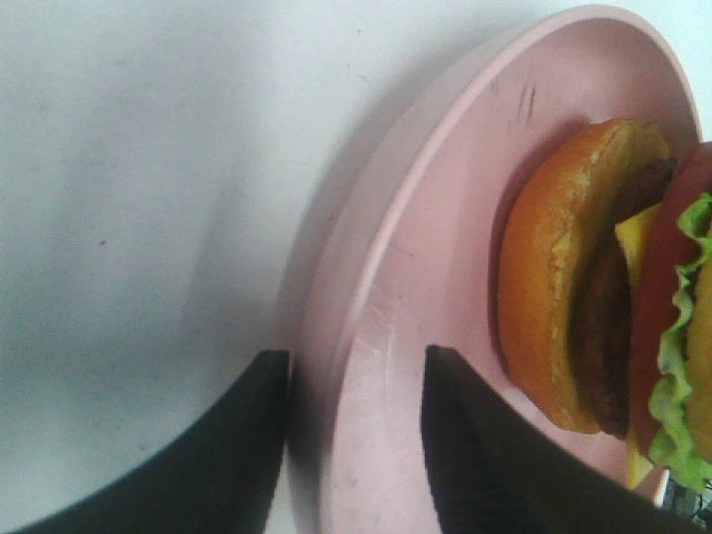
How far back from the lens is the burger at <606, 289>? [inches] 5.9 in
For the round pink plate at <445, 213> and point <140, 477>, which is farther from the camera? the round pink plate at <445, 213>
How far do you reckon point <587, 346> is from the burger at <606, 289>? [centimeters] 1.7 cm
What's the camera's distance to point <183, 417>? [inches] 5.1 in
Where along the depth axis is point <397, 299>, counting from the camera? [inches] 5.9 in
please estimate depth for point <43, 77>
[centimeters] 10.3 cm
